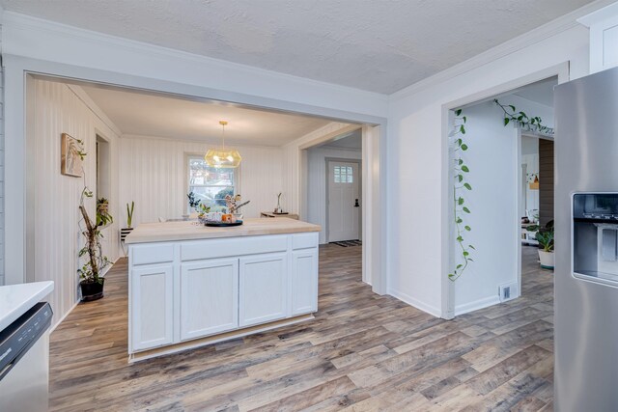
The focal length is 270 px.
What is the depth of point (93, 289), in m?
3.119
